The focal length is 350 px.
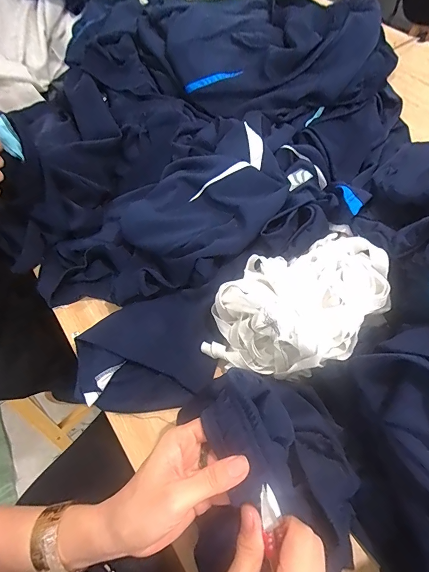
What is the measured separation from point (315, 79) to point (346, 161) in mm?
157

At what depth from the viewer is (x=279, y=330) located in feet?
1.386

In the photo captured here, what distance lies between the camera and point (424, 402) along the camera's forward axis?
34.7 centimetres

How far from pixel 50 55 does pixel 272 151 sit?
0.726m

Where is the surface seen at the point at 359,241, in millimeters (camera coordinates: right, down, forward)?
(200, -62, 481)

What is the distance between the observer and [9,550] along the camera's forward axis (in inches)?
10.51

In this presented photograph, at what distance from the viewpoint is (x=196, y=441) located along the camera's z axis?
286 millimetres

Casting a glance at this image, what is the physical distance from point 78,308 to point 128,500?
38.3 centimetres

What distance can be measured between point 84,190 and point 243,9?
0.495 meters

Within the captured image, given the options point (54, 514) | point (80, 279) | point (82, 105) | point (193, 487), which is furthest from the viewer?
point (82, 105)

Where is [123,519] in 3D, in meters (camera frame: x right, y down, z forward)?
(-0.063, 0.163, 0.244)

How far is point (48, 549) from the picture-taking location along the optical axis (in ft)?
0.856

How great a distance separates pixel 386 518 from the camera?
1.213 ft

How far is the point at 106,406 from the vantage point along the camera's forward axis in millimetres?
499

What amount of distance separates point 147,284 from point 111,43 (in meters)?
0.475

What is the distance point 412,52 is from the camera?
36.29 inches

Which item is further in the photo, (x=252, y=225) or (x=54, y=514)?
(x=252, y=225)

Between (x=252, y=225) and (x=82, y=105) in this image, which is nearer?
(x=252, y=225)

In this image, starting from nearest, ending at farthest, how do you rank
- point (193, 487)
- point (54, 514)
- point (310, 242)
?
point (193, 487), point (54, 514), point (310, 242)

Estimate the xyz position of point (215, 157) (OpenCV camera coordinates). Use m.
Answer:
(0.002, -0.201, 0.550)

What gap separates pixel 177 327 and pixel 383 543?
351mm

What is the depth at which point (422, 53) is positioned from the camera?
924 mm

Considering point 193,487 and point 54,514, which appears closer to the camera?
point 193,487
